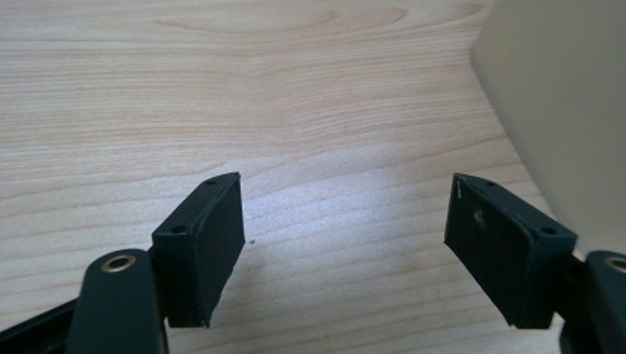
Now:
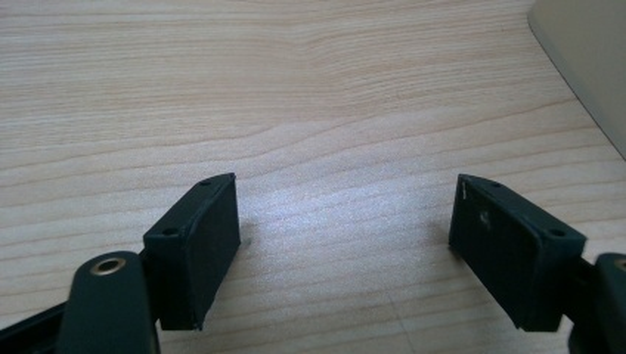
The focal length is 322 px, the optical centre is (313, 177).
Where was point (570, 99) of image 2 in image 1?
[501, 136]
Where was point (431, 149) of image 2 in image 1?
[373, 185]
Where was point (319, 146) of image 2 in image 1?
[268, 183]
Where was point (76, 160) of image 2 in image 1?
[25, 197]
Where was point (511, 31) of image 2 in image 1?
[455, 67]
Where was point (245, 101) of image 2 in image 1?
[199, 135]
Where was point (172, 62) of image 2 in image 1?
[127, 94]
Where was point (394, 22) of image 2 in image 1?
[347, 56]
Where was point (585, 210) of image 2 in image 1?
hidden
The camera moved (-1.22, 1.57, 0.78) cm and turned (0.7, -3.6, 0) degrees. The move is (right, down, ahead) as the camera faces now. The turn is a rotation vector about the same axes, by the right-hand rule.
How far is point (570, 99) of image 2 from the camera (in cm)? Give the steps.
In image 1: (501, 136)
Lens distortion: small
Without the rotation = (501, 136) rotated by (-0.7, 3.6, 0) degrees = (529, 138)
Parallax in x = 529 - 570 = -41 px
Pixels from centre = 529 - 313 = 216 px
Depth = (focal length * move right - pixels from centre * move ahead) / parallax = (322 * (-1.22) - 216 * 0.78) / (-41) = (-392.84 - 168.48) / (-41) = -561.32 / (-41) = 13.7 cm
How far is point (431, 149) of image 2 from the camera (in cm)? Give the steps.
In image 1: (373, 185)
Lens distortion: small
Without the rotation = (373, 185) rotated by (-0.7, 3.6, 0) degrees = (394, 189)
Parallax in y = 189 - 149 = 40 px
Pixels from centre = 189 - 177 = 12 px
Depth = (focal length * move down - pixels from centre * move ahead) / parallax = (322 * 1.57 - 12 * 0.78) / 40 = (505.54 - 9.36) / 40 = 496.18 / 40 = 12.4 cm
